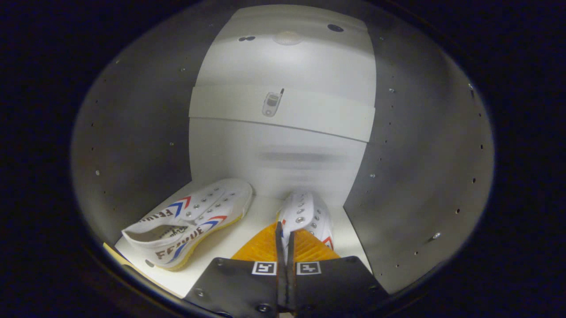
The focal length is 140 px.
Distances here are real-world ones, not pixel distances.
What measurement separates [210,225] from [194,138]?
0.678 feet

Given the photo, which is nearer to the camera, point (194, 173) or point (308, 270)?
point (308, 270)

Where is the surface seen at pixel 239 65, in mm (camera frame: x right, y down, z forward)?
(-88, -211, 195)

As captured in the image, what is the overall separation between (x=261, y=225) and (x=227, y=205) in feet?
0.21

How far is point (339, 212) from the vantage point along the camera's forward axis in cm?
25.8

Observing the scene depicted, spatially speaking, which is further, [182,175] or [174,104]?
[182,175]

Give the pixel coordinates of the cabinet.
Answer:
(419, 145)

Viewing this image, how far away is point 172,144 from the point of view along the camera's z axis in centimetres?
20.0

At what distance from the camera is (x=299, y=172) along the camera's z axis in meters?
0.26

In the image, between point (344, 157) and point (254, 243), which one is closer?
point (254, 243)

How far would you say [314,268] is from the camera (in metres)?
0.06

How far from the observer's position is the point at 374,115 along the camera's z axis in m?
0.21

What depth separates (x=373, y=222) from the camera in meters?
0.16

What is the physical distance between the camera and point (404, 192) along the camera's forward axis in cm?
11.9

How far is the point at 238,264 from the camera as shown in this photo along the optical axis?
0.203ft

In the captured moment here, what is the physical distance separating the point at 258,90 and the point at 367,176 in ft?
0.81

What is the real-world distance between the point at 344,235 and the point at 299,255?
0.15 meters

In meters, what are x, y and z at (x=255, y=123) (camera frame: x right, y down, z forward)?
(-0.052, -0.081, 0.233)
